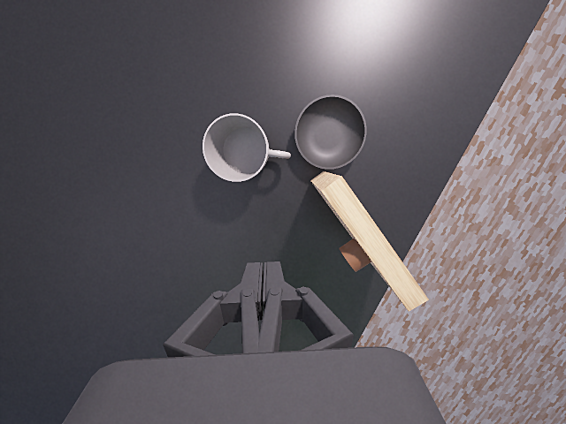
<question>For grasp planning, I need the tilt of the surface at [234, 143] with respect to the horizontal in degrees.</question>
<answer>0°</answer>
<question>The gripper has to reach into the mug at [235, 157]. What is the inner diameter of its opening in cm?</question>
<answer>9.1 cm</answer>
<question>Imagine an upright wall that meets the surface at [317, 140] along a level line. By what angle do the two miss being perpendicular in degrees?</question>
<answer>0°</answer>
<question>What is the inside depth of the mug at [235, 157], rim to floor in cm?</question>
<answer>7.3 cm</answer>
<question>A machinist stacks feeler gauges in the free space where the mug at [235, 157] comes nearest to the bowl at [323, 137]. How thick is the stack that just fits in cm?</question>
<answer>1.6 cm</answer>
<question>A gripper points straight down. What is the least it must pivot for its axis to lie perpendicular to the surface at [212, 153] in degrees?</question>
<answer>85°</answer>
